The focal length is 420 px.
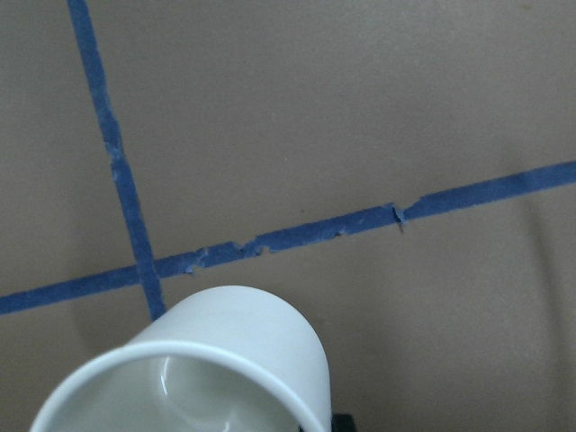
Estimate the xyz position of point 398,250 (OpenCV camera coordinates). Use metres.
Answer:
(0.051, 0.017, 0.193)

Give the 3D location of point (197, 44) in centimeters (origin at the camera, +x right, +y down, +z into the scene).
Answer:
(-4.4, -8.2, 19.9)

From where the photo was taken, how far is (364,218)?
19.4 cm

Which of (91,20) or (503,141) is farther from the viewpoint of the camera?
(91,20)

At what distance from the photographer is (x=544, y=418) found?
188mm

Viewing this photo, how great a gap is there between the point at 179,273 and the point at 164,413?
6.6cm

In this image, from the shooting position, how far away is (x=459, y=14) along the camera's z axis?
185mm

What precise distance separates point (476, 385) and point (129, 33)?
0.235m

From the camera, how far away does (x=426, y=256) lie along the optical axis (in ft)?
0.628

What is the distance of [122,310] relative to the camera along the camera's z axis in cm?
21.1

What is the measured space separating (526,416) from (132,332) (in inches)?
7.54

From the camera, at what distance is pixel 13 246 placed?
217 millimetres

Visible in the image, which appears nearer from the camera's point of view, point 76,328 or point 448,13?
point 448,13

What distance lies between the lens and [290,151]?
0.197 meters

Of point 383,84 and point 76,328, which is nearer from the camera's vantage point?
point 383,84

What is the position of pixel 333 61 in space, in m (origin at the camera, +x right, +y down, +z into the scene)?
(0.020, -0.071, 0.192)

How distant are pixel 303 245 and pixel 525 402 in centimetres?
12.4

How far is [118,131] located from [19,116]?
2.15 inches

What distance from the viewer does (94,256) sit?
0.211 metres

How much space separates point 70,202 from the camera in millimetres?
212

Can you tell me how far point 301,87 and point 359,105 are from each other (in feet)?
0.094
